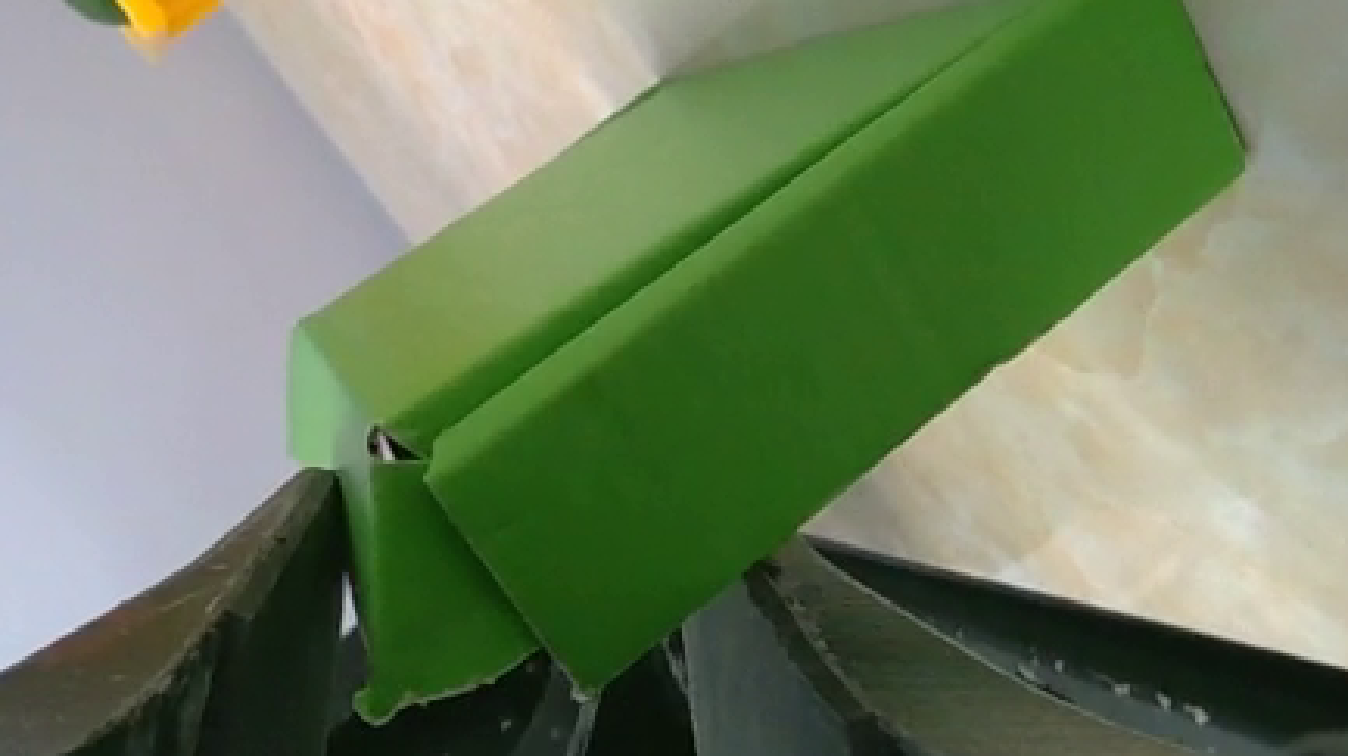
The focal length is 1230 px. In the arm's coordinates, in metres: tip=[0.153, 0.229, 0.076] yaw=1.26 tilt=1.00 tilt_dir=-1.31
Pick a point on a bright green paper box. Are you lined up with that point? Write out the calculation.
Bright green paper box: pixel (614, 387)
Going straight down, the gripper lands at: (960, 152)
Offset right in the image: about 0.001 m
Offset up in the image: about 0.041 m, after correcting for the viewing angle (in raw pixels, the point is below the landing spot)
Image right, in the arm's axes = (cos(yaw), sin(yaw)) = (cos(1.26), sin(1.26)) = (0.306, 0.952)
Image up, in the arm's axes = (-sin(yaw), cos(yaw)) = (-0.952, 0.306)
Move = offset right * image right + offset up * image up = 0.001 * (0.306, 0.952) + 0.041 * (-0.952, 0.306) = (-0.039, 0.013) m
New position = tip + move = (0.153, 0.229) + (-0.039, 0.013) = (0.114, 0.242) m
Length of the move = sqrt((-0.039)^2 + 0.013^2) = 0.041 m
Lined up (within 0.02 m)? 0.041 >= 0.02, so no
